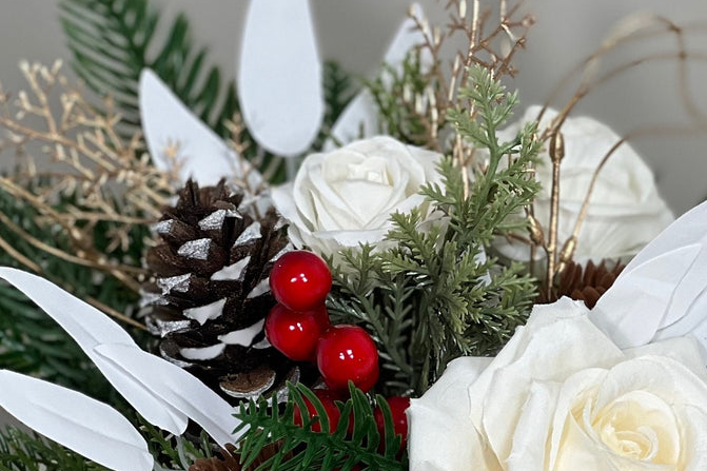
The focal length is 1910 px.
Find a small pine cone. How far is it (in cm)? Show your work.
Location: (215, 290)
Edges: (194, 181), (233, 396)
Size in pixels = √((233 - 194)² + (396 - 181)²) = 219 px
Physical size ≈ 5.9 cm
Distance from the camera = focal length · physical size / size in pixels = 1910 · 5.9 / 219 = 51.5 cm
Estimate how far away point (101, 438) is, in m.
0.50
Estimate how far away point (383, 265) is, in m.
0.51
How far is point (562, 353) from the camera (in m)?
0.47
